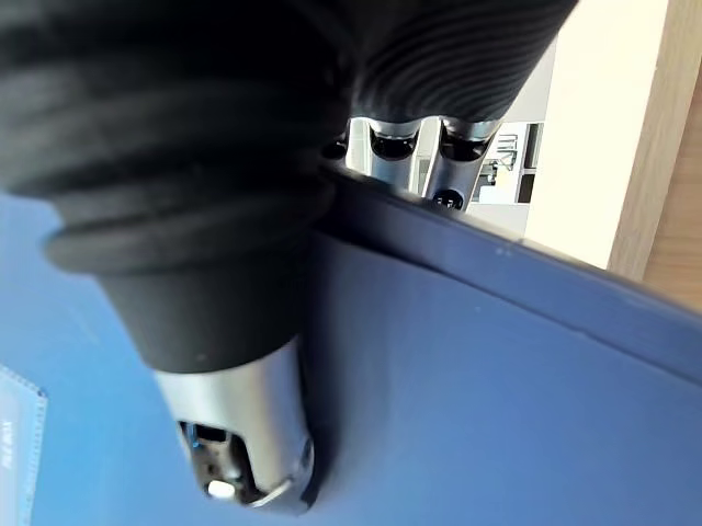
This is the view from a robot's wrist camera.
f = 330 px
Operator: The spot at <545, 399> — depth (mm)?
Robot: 99
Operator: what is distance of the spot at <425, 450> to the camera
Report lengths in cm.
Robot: 11.4
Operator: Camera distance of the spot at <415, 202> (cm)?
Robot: 8.6
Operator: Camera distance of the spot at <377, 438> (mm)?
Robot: 118
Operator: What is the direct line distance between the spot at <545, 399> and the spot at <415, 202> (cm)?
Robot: 7.2
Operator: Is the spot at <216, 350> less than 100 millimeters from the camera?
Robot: Yes
